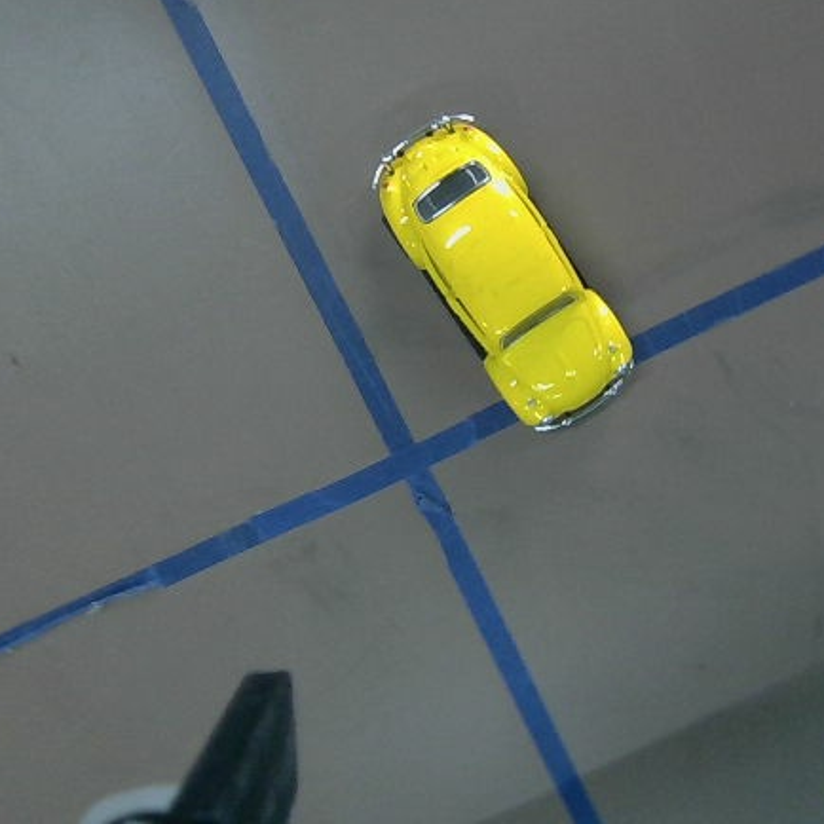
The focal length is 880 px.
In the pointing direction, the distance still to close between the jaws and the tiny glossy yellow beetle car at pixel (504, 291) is 5 inches.
